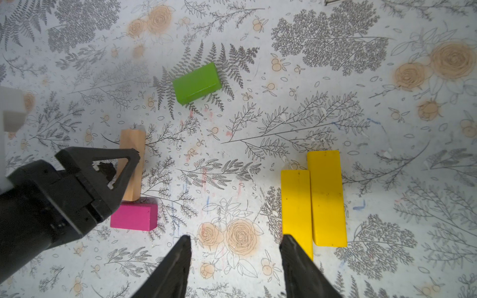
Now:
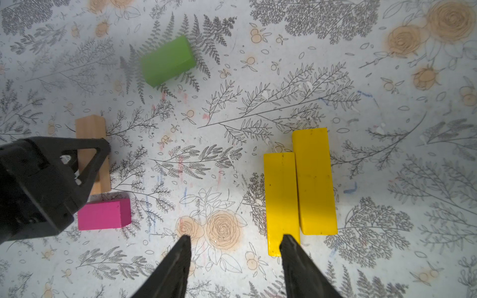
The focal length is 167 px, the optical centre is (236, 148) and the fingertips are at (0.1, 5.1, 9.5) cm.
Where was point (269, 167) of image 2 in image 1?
[285, 182]
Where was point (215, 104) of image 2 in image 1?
[238, 123]
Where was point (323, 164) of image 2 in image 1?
[335, 183]
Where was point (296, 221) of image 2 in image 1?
[309, 233]
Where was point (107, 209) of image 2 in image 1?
[137, 212]
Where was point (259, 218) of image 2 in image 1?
[275, 228]
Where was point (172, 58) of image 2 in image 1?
[202, 82]
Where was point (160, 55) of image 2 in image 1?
[191, 78]
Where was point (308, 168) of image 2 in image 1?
[321, 185]
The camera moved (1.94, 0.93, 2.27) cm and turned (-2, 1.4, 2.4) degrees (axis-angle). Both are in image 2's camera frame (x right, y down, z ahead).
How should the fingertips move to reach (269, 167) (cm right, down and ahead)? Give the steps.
Same point in image 1: (285, 182)
Lens distortion: small
Corrected for the turn = (285, 182) rotated by (2, -1.4, -2.4) degrees = (282, 174)
Shift in x = 282 − 269 = 13 px
Pixels from centre = 282 − 236 = 46 px
Depth = (focal length × move right − pixels from centre × move ahead) ÷ shift = (167 × 1.94 − 46 × 2.27) ÷ 13 = (323.98 − 104.42) ÷ 13 = 219.56 ÷ 13 = 16.9 cm
Right of the camera = (x − centre x) × depth ÷ focal length = (269 − 236) × 16.9 ÷ 167 = 3.3 cm
Down from the camera = (y − centre y) × depth ÷ focal length = (167 − 148) × 16.9 ÷ 167 = 1.9 cm
Offset = (right, down, depth) − fingertips = (3.3, 1.9, 16.9) − (0.1, 5.1, 9.5) = (3.2, -3.2, 7.4) cm
Between the fingers? no
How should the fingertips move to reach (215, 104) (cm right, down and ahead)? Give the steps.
Same point in image 1: (238, 123)
Lens distortion: small
Corrected for the turn = (238, 123) rotated by (2, -1.4, -2.4) degrees = (233, 117)
Shift in x = 233 − 215 = 18 px
Pixels from centre = 233 − 236 = -3 px
Depth = (focal length × move right − pixels from centre × move ahead) ÷ shift = (167 × 1.94 − (-3) × 2.27) ÷ 18 = (323.98 − (-6.81)) ÷ 18 = 330.79 ÷ 18 = 18.4 cm
Right of the camera ≈ -2.3 cm
Down from the camera ≈ -4.6 cm
Offset = (right, down, depth) − fingertips = (-2.3, -4.6, 18.4) − (0.1, 5.1, 9.5) = (-2.4, -9.7, 8.9) cm
Between the fingers? no
